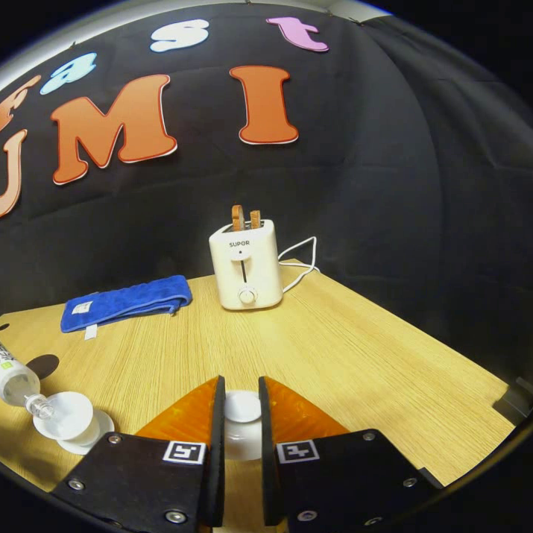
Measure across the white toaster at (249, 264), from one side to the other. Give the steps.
Real size ≈ 12.1 cm
Edges: (214, 270), (277, 261)
Size in pixels = √((277 - 214)² + (270 - 261)²) = 64 px
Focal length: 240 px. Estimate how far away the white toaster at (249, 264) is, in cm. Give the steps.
Depth = focal length · real size / size in pixels = 240 · 12.1 / 64 = 45.4 cm
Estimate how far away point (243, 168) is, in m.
0.57
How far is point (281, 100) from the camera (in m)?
0.48
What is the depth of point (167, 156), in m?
0.52
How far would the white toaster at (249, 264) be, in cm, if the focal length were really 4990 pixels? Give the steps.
Depth = focal length · real size / size in pixels = 4990 · 12.1 / 64 = 943.4 cm
